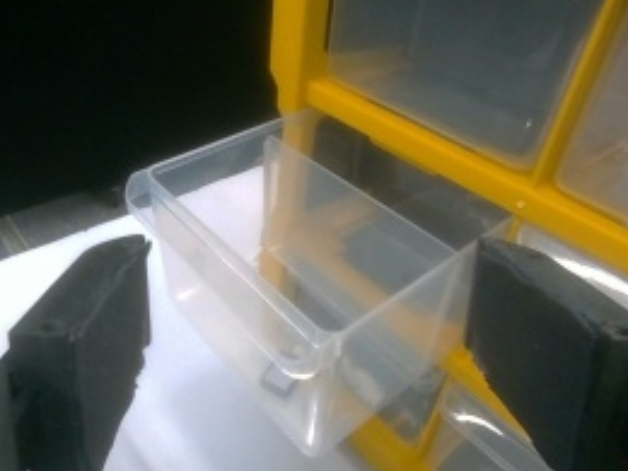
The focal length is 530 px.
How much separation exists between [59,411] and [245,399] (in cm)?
31.1

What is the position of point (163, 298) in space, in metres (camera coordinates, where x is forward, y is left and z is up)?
(0.428, 0.126, -0.052)

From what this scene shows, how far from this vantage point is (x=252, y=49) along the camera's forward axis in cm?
148.9

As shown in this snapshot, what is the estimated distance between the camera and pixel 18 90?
1.134 meters

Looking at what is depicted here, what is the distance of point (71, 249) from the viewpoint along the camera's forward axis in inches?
18.19

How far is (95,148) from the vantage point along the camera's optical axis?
1343mm

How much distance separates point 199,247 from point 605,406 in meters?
0.140

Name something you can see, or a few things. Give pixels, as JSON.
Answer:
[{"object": "drawer", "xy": [293, 295]}]

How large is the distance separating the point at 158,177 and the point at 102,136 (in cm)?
124.1

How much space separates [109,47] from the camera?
1220mm

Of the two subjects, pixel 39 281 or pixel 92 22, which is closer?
pixel 39 281

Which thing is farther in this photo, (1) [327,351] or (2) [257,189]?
(2) [257,189]

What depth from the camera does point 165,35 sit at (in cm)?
129.4

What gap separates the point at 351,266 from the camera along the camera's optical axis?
24.7 centimetres

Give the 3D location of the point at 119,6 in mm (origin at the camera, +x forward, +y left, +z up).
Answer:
(1178, 453, 535)

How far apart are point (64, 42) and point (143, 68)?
21.2cm

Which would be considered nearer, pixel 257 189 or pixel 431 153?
pixel 431 153

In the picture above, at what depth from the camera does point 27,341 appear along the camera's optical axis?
0.063 meters
